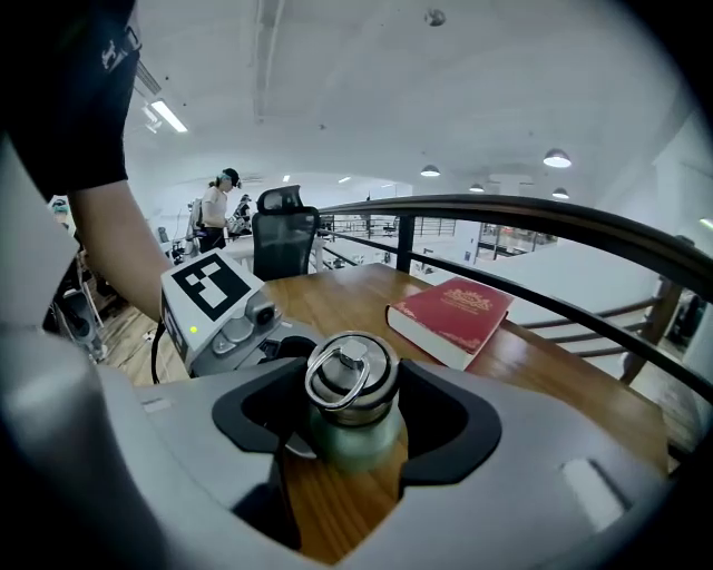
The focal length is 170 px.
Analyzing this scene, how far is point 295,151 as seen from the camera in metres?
3.33

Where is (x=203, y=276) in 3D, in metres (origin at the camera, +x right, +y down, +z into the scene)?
(-0.128, -0.002, 0.112)

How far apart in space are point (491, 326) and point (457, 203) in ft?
1.26

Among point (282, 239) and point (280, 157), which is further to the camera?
point (280, 157)

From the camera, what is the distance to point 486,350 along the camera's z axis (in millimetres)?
240

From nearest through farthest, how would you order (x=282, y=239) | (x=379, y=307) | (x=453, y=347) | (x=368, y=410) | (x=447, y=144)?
(x=368, y=410) → (x=453, y=347) → (x=379, y=307) → (x=282, y=239) → (x=447, y=144)

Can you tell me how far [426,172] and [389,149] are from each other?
1.13m

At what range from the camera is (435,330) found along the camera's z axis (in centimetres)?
23.1

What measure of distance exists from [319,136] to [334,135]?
1.179ft

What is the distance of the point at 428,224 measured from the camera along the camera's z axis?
5.83 m

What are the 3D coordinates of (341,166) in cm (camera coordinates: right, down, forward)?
(-41.8, -303.5, 403.7)

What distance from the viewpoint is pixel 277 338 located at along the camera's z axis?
0.498 feet

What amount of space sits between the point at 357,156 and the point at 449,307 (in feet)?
15.76

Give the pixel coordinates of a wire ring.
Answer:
(338, 376)

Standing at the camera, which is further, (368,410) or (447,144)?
(447,144)

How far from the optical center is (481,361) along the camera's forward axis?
22.0cm

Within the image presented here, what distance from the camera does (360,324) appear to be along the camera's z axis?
0.33 m

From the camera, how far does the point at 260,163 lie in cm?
329.1
